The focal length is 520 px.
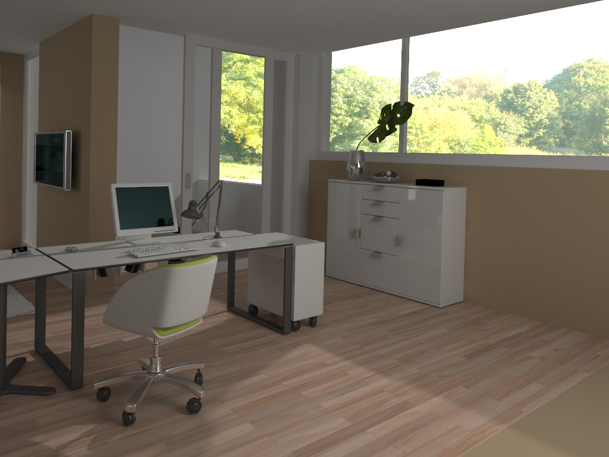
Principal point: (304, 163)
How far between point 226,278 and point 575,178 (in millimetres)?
3562

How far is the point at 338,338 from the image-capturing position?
3.92 meters

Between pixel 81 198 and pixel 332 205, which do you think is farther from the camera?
pixel 332 205

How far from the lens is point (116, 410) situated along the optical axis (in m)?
2.75

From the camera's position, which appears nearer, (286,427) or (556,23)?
(286,427)

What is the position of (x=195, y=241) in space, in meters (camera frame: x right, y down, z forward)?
(-0.81, 0.59, 3.92)

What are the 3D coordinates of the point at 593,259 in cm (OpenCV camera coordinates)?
(228, 75, 412)

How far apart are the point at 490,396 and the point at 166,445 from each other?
1814 millimetres

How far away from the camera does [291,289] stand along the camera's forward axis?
398 centimetres

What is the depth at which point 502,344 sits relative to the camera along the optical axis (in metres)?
3.87

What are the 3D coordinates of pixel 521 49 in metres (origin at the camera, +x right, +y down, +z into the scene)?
(1.94, -1.03, 4.69)

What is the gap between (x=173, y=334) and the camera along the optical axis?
2.73 metres

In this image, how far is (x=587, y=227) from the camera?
164 inches

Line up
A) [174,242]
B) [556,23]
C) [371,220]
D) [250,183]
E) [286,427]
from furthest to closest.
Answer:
[250,183] > [371,220] > [556,23] > [174,242] > [286,427]

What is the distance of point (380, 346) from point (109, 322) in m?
1.93

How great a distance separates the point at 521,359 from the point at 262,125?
12.6 ft

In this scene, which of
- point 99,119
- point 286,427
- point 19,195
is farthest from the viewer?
point 19,195

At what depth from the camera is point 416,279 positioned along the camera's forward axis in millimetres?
4950

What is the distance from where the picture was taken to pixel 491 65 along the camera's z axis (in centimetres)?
491

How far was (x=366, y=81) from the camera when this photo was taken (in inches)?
241

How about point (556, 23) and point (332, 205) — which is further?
point (332, 205)

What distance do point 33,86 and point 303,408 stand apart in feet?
18.9

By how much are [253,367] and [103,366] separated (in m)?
0.95
